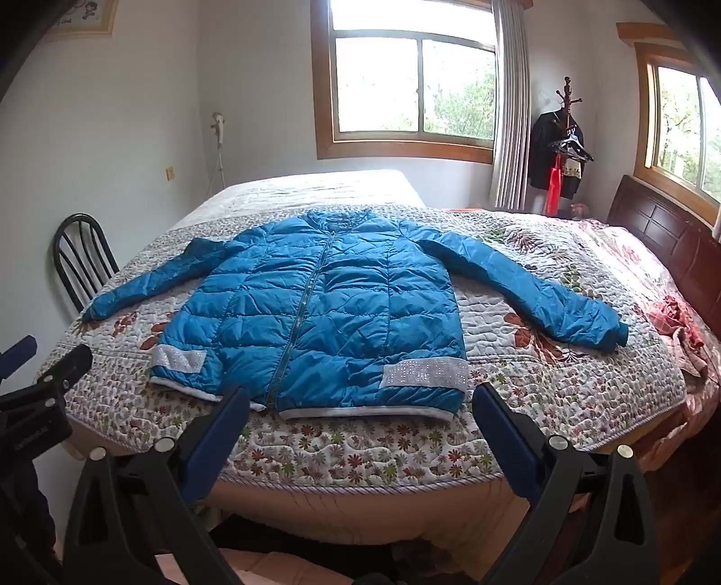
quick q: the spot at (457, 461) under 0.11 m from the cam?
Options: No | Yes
No
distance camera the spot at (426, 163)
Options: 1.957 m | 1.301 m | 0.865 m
1.957 m
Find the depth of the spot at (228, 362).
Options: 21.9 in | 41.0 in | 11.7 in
11.7 in
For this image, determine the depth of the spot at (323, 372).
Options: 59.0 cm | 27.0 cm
27.0 cm
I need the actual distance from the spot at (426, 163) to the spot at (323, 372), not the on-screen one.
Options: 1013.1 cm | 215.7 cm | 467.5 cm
215.7 cm
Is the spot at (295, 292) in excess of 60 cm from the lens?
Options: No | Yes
No
